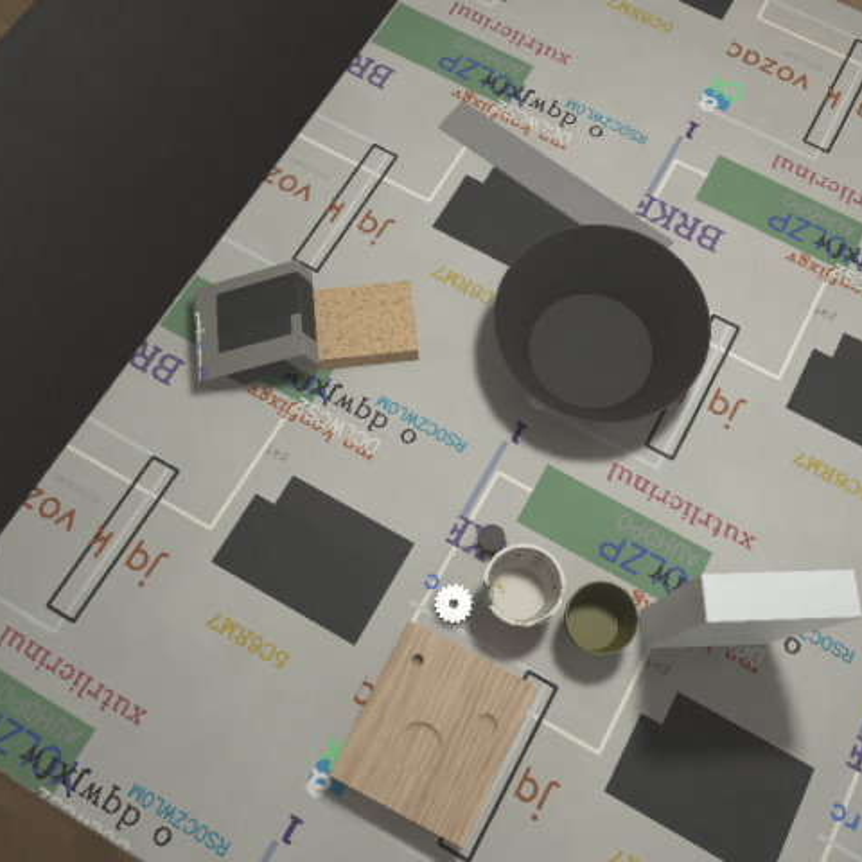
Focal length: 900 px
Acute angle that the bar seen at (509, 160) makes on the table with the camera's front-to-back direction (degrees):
49
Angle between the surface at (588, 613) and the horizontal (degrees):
0
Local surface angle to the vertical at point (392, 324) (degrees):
90
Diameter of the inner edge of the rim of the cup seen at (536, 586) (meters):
0.048
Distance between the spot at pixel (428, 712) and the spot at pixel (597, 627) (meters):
0.128
